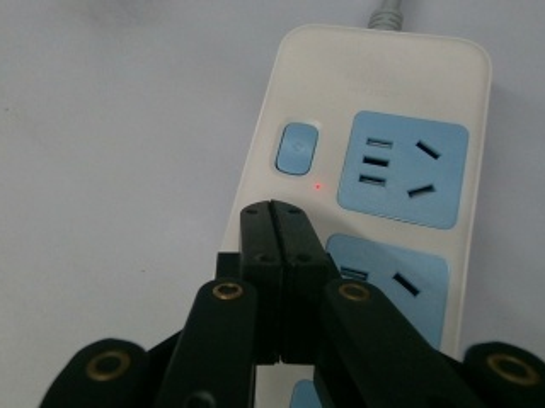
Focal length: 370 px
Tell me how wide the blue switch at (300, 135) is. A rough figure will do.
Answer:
1 cm
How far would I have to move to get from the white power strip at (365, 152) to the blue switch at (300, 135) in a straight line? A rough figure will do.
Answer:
It's about 2 cm.
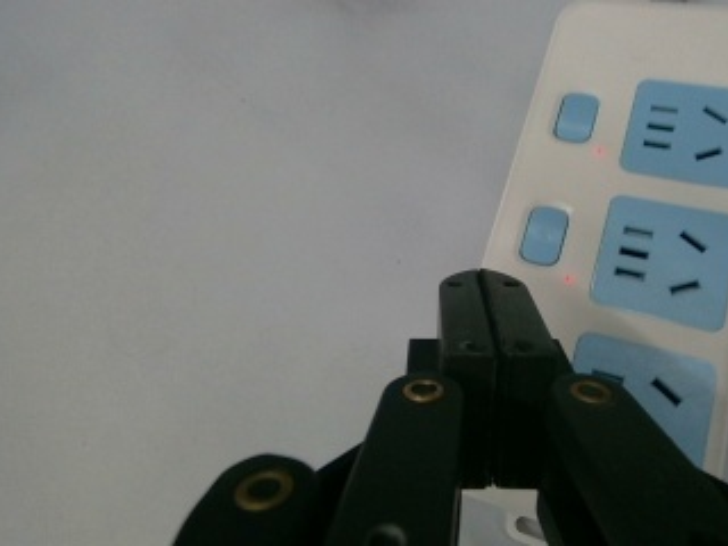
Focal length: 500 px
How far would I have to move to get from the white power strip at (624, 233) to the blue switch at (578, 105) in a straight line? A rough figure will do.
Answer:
It's about 5 cm.
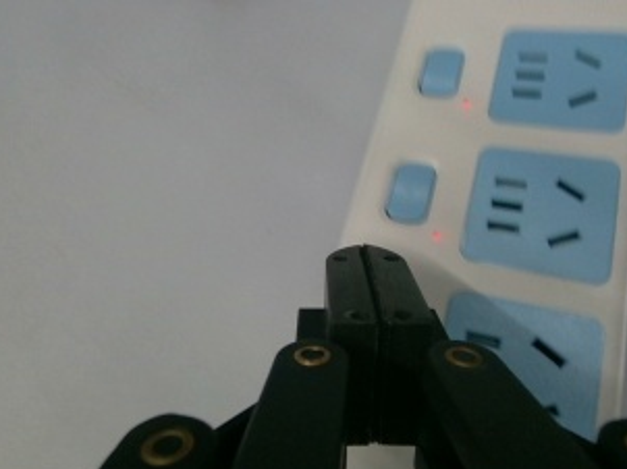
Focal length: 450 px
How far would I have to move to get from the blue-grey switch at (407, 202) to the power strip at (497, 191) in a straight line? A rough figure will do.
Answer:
It's about 2 cm.
